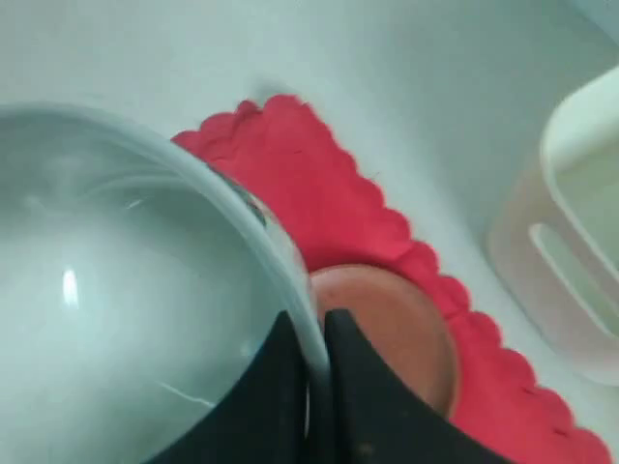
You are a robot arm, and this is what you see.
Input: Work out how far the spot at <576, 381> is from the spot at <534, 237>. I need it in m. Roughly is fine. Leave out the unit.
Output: 0.13
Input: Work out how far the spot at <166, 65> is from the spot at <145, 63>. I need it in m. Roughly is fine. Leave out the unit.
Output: 0.02
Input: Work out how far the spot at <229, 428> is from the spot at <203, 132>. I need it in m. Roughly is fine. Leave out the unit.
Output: 0.40
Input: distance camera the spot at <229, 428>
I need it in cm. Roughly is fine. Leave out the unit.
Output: 7
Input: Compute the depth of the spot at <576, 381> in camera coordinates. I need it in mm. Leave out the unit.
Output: 341
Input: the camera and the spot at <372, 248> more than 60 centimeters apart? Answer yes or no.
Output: no
